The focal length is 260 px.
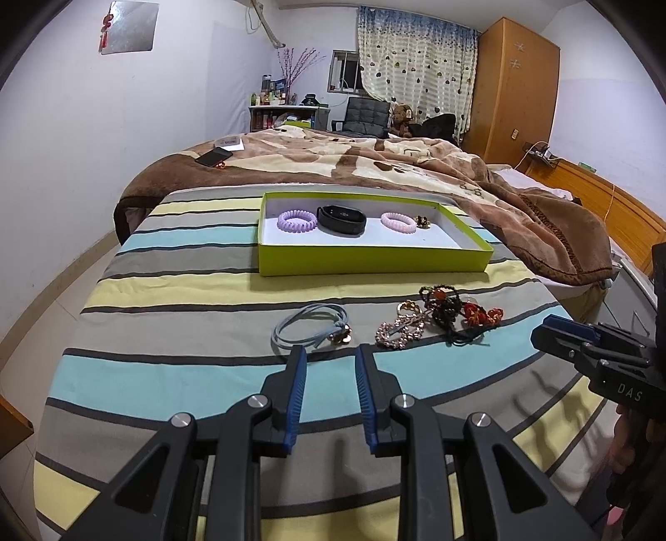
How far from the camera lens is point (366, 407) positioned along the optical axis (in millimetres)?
83

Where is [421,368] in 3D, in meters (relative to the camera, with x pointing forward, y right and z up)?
(0.174, 0.068, -0.061)

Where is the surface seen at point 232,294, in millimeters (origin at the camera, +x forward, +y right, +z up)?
(213, -85, -7)

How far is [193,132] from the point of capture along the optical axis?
1488mm

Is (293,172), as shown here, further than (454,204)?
Yes

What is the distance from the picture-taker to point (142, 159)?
113.2cm

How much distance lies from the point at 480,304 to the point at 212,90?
7.550 ft

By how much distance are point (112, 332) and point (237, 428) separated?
0.182m

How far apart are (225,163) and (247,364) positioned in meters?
0.810

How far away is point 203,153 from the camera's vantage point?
76.4cm

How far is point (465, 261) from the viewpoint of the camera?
27.1 centimetres

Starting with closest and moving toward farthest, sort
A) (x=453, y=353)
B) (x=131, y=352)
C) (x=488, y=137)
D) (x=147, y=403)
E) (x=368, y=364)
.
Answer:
1. (x=368, y=364)
2. (x=147, y=403)
3. (x=131, y=352)
4. (x=453, y=353)
5. (x=488, y=137)

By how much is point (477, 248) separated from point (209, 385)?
13.35 inches

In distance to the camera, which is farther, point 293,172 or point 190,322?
point 293,172

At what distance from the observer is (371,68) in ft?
6.170

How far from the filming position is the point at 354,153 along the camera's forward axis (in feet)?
3.242

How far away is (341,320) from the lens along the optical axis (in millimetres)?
196

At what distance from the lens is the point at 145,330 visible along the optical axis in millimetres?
166

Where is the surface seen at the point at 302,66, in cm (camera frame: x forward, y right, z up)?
(201.3, -29.1, 239.4)

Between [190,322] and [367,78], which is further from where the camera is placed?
[367,78]

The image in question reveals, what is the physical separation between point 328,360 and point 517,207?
1.087 metres

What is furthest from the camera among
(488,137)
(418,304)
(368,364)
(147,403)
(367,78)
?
(367,78)

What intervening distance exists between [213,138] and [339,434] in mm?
2325
